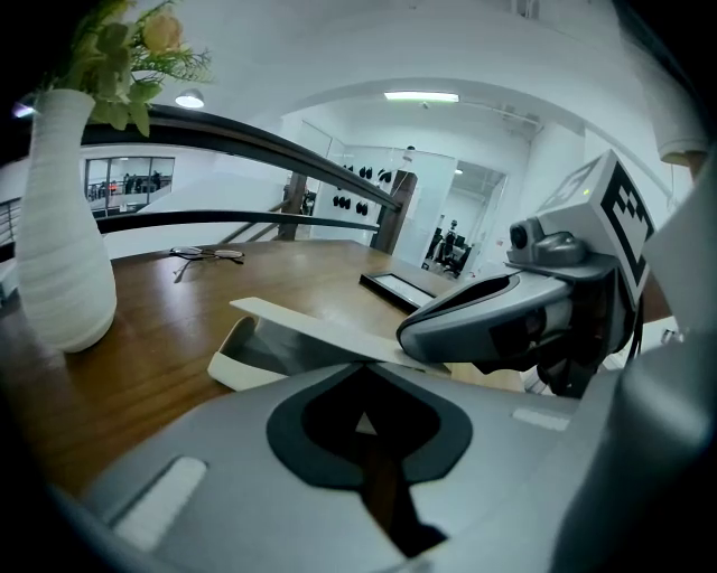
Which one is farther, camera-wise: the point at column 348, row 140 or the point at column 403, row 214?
The point at column 348, row 140
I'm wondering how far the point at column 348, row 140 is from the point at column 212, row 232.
Approximately 3.54 m
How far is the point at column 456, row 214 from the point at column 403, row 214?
Approximately 4.42 m
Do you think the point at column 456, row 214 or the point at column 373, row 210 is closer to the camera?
The point at column 373, row 210
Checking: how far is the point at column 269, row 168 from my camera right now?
Approximately 2.40 m
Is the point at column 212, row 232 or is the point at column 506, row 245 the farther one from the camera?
The point at column 506, row 245
